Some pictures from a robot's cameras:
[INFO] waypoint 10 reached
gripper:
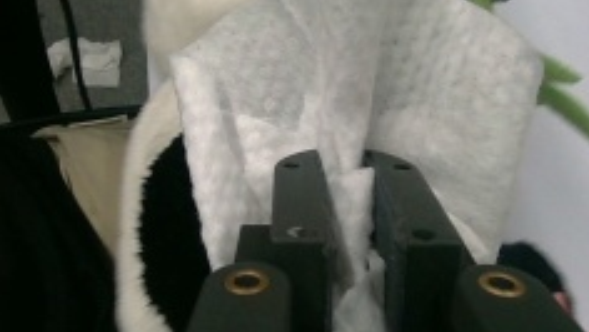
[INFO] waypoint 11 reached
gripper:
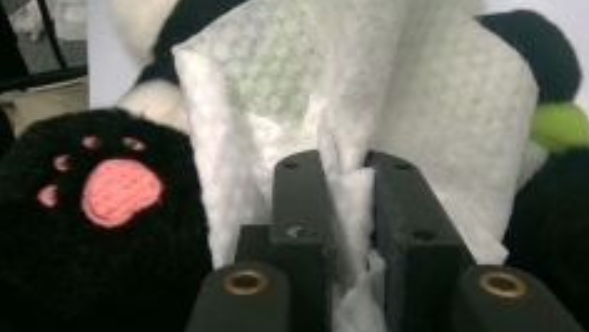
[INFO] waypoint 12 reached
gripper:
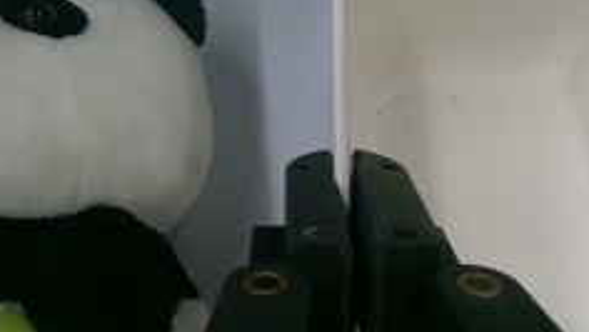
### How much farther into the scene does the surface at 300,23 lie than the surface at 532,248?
about 3.9 centimeters

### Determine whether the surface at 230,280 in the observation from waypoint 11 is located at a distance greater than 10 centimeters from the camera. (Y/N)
N

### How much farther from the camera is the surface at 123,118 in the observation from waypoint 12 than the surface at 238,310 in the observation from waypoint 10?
9.4 centimeters

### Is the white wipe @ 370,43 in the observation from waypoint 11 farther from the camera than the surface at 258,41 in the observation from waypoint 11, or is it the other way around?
the surface at 258,41 in the observation from waypoint 11

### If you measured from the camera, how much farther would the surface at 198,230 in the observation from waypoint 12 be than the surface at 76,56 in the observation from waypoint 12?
about 8.5 centimeters

